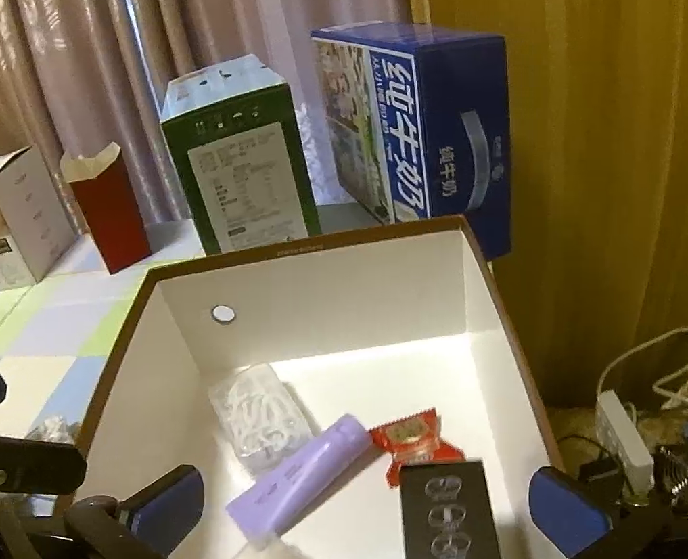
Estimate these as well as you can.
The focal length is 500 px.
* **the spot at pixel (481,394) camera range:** 0.366m
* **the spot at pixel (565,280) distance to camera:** 0.673m
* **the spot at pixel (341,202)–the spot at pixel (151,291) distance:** 0.354m
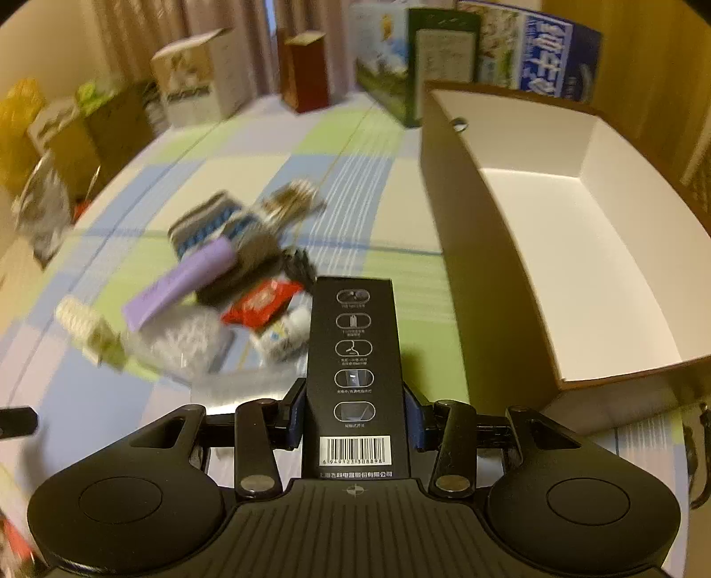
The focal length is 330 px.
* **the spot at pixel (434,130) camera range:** 0.278m
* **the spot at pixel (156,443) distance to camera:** 0.069m
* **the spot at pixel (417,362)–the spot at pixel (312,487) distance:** 0.190m
